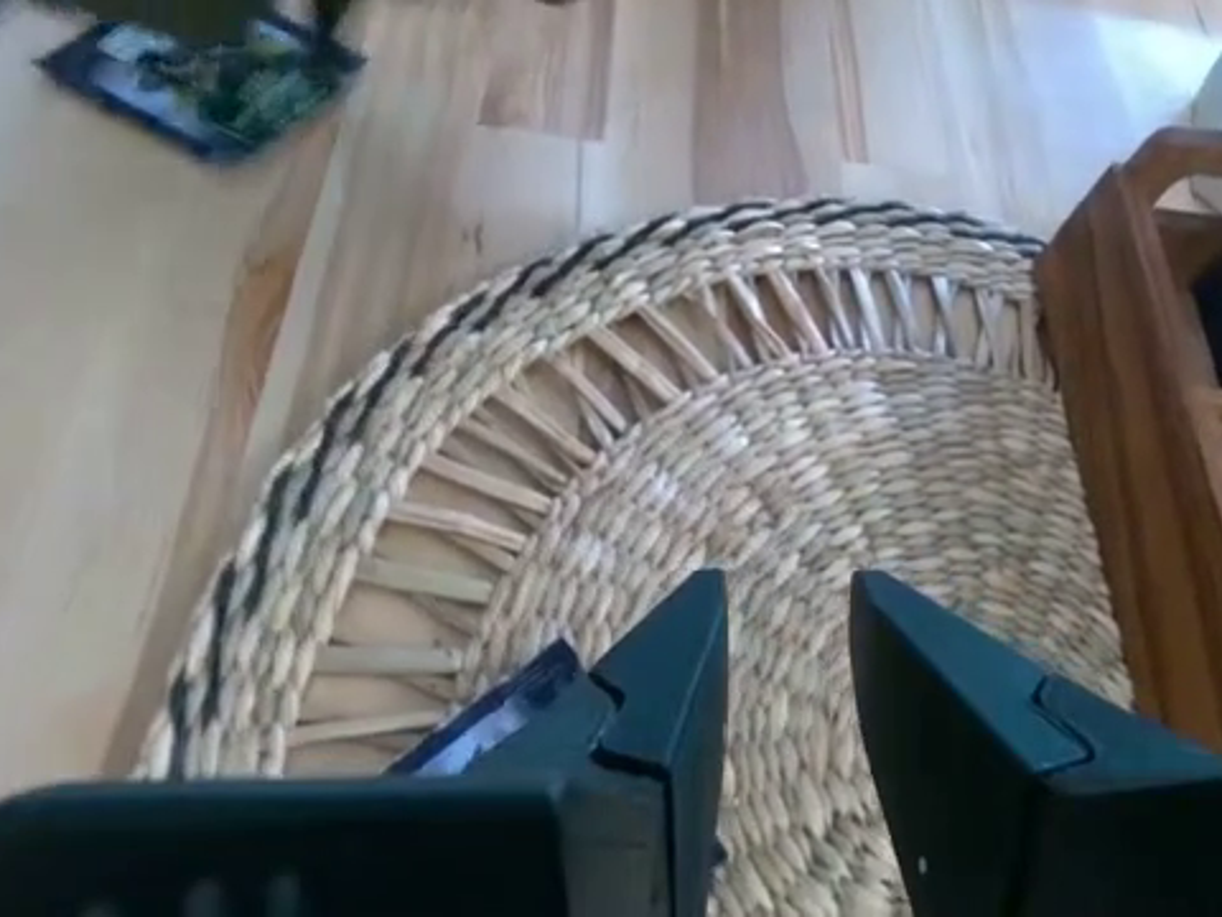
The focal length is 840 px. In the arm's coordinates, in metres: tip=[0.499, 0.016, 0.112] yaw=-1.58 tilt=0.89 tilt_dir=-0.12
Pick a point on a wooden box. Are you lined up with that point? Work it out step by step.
Wooden box: pixel (1157, 485)
Where the gripper would land if lowered vertically: (705, 762)
Gap right in the picture ≈ 0.118 m
Gap up in the picture ≈ 0.070 m
Picture right, in the arm's axes = (cos(yaw), sin(yaw)) = (cos(-1.58), sin(-1.58)) = (-0.009, -1.000)
Picture up, in the arm's axes = (-sin(yaw), cos(yaw)) = (1.000, -0.009)
Move = gap right × picture right + gap up × picture up = 0.118 × (-0.009, -1.000) + 0.070 × (1.000, -0.009) = (0.069, -0.119) m
Goal = tip + move = (0.499, 0.016) + (0.069, -0.119) = (0.568, -0.103) m
Distance to move = √(0.069² + (-0.119)²) = 0.138 m
Lined up (within 0.02 m)? 0.138 ≥ 0.02, so no
